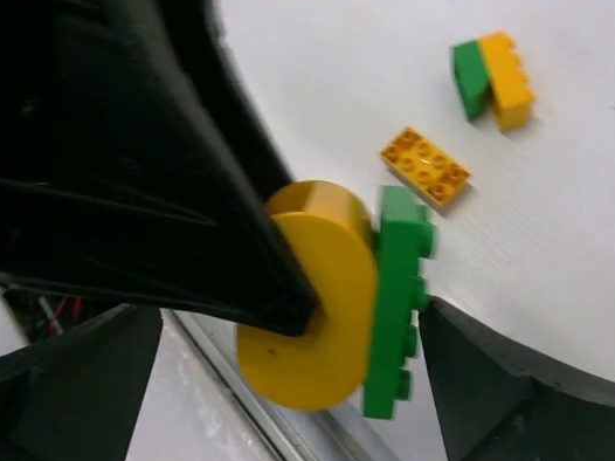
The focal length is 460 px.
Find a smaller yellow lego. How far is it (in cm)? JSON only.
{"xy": [414, 157], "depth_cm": 33.9}
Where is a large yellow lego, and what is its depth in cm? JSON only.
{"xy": [512, 96], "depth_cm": 31.5}
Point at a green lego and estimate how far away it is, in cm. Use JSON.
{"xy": [406, 231], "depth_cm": 11.4}
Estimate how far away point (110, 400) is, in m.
0.113
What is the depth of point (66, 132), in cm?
10.3
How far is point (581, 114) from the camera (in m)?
0.327
